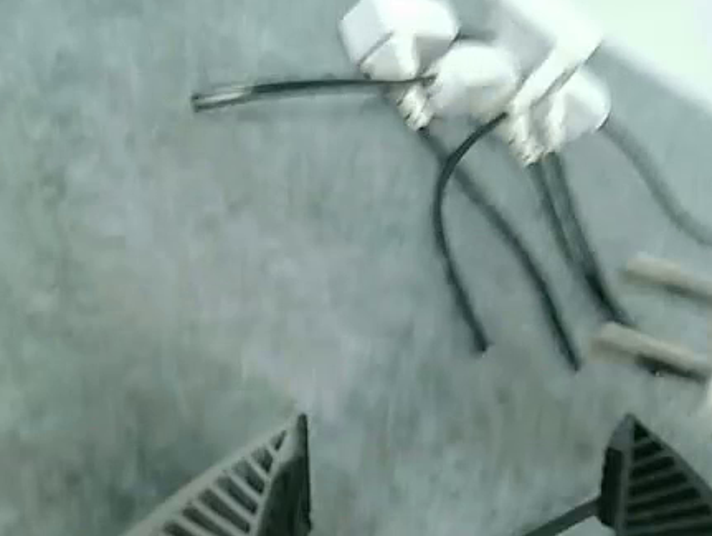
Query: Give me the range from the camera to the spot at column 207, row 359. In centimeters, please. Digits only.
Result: 21.5
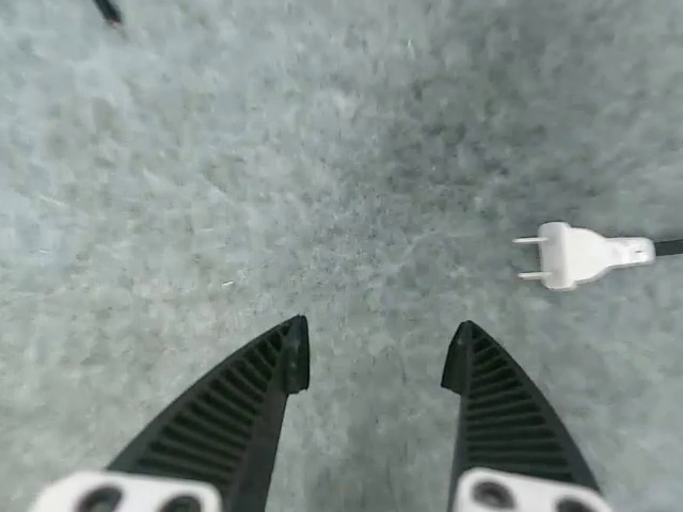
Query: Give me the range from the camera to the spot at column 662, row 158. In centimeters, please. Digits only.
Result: 18.5
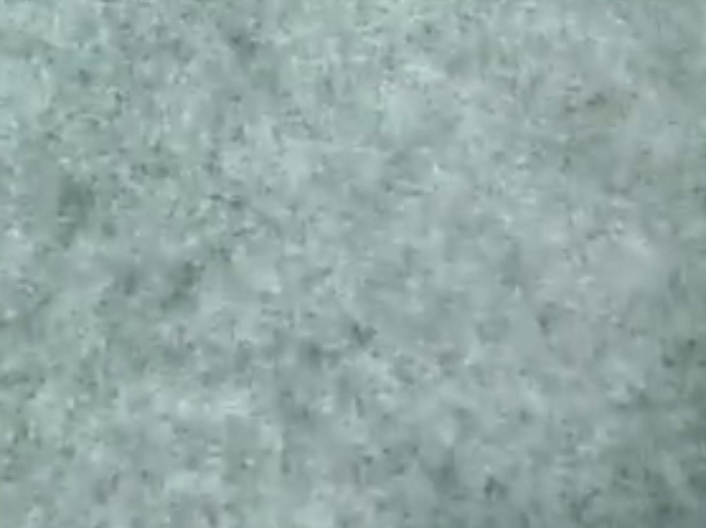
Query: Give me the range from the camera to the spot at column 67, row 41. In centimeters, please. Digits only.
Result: 19.1
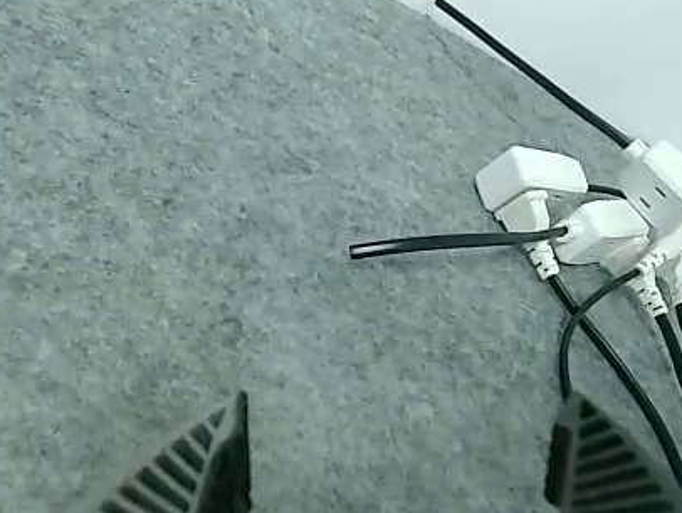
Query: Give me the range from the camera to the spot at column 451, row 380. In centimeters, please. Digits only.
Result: 28.3
